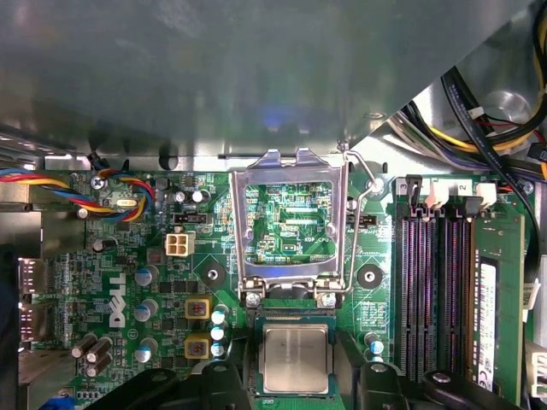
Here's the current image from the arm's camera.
[request] Looking at this photo, is the spot at pixel column 392, row 67 or the spot at pixel column 465, row 76 farther from where the picture was taken?
1. the spot at pixel column 465, row 76
2. the spot at pixel column 392, row 67
[reply] 1
[request] Checking: how far is the spot at pixel column 392, row 67 from the spot at pixel column 63, row 86?
1. 0.578 m
2. 0.070 m
3. 0.141 m
4. 0.285 m
[reply] 2
[request] So how far away from us is the spot at pixel column 448, row 108 in this picture?
1. 0.237 m
2. 0.110 m
3. 0.161 m
4. 0.075 m
[reply] 3
[request] Please determine whether the spot at pixel column 63, row 86 is closer to the camera than the spot at pixel column 420, row 181.
1. No
2. Yes
[reply] 2
[request] Find the distance between the spot at pixel column 426, row 144 and the camera.
1. 0.154 m
2. 0.615 m
3. 0.307 m
[reply] 1
[request] How far apart, point to point, are the spot at pixel column 448, row 108 and the spot at pixel column 420, row 181?
1. 0.185 m
2. 0.088 m
3. 0.387 m
4. 0.042 m
[reply] 4
